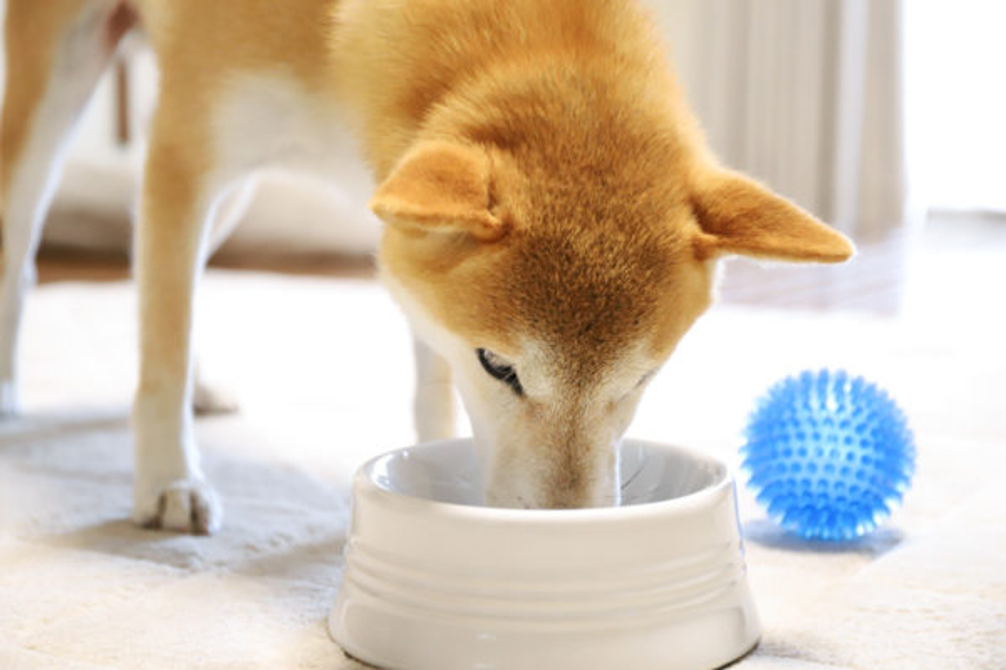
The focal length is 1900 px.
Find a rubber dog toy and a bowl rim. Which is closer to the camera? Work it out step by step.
Rubber dog toy: at (829, 454), depth ≈ 84.3 cm
Bowl rim: at (549, 515), depth ≈ 68.0 cm
Comparison: 68.0 < 84.3
Closer: bowl rim
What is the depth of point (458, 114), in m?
0.778
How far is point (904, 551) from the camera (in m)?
0.848
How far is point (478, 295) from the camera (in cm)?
73.8
